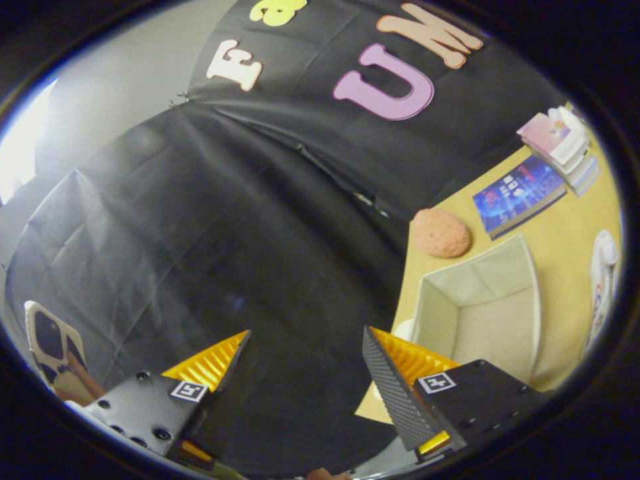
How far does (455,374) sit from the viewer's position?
0.06m

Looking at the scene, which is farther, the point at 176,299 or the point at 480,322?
the point at 176,299

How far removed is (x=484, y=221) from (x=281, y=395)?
82.1 cm

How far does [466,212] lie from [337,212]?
512mm

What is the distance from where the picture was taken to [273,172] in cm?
86.8

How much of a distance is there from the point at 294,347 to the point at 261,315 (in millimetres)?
158

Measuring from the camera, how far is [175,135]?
2.310 feet

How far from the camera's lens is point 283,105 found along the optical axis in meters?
0.79

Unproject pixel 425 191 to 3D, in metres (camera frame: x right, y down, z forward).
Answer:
(0.465, -0.248, 0.872)

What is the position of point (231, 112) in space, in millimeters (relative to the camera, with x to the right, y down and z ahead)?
(-436, -755, 868)

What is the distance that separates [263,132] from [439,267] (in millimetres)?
971

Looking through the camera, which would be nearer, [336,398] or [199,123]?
[336,398]

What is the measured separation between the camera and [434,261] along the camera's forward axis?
0.62 metres

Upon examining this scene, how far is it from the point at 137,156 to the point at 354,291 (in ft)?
3.57

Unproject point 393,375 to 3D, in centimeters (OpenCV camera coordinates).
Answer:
(3.6, 7.1, 7.9)

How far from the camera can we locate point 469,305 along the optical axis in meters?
0.37

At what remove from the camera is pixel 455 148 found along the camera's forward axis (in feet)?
2.19

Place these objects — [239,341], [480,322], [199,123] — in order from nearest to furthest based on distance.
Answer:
[239,341] → [480,322] → [199,123]

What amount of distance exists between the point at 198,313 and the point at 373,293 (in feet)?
2.08

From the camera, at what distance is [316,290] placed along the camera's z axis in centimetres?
72.3

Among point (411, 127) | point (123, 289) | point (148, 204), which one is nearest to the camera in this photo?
point (123, 289)

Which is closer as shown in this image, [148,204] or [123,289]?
[123,289]

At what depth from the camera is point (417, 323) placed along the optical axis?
0.31 meters
